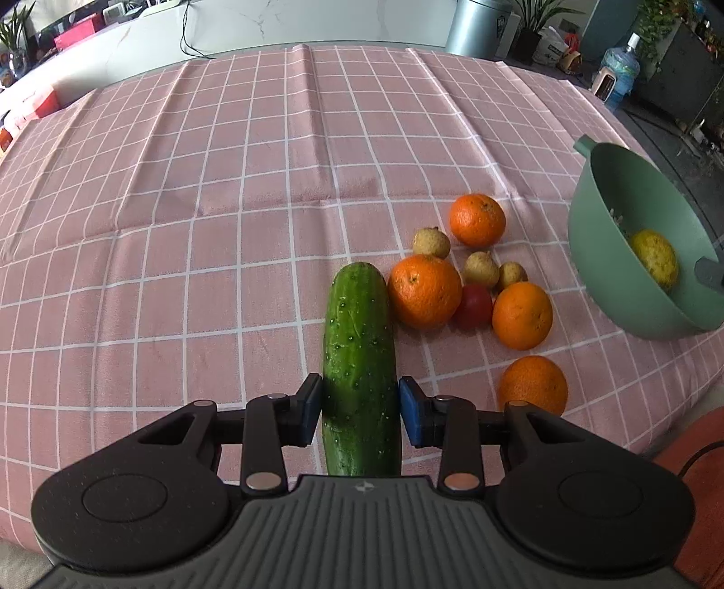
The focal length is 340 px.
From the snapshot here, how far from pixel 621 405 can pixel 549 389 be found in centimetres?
11.6

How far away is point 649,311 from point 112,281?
15.68 inches

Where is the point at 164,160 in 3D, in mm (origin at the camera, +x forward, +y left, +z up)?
(267, 194, 138)

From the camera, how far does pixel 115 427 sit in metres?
0.165

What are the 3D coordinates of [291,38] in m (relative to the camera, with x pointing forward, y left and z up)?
(1.203, 0.337, 1.243)

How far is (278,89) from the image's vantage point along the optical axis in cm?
33.4

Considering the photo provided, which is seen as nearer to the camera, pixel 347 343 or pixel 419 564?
pixel 419 564

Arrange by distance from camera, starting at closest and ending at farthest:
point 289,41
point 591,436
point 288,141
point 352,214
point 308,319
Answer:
1. point 591,436
2. point 308,319
3. point 352,214
4. point 288,141
5. point 289,41

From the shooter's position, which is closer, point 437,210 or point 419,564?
point 419,564

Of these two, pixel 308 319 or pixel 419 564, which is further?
pixel 308 319

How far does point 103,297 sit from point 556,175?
1.488 ft

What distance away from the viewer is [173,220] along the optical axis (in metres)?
0.235

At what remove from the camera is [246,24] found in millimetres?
1069

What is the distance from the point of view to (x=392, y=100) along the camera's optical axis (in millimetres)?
339

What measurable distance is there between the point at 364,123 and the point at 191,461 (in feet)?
1.098

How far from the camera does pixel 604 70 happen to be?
4.283ft

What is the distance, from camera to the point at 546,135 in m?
0.355

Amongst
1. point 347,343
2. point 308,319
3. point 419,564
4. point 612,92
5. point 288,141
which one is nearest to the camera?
point 419,564

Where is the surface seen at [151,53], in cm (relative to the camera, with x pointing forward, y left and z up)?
(100.9, 99.1, 116.5)

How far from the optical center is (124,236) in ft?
0.740

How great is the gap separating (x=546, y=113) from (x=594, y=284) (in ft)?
1.039

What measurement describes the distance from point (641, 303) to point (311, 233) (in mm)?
249

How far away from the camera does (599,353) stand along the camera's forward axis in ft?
0.737
